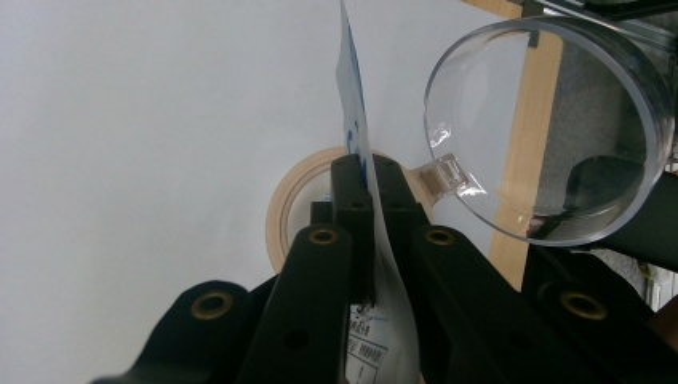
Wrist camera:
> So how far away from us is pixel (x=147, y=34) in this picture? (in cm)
26 centimeters
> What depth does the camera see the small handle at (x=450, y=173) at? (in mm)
155 millimeters
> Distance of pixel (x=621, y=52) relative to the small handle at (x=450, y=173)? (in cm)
8 centimeters
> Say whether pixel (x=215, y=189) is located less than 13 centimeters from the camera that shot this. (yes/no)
no
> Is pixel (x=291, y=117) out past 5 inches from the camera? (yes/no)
yes
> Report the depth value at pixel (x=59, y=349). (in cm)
22 centimeters
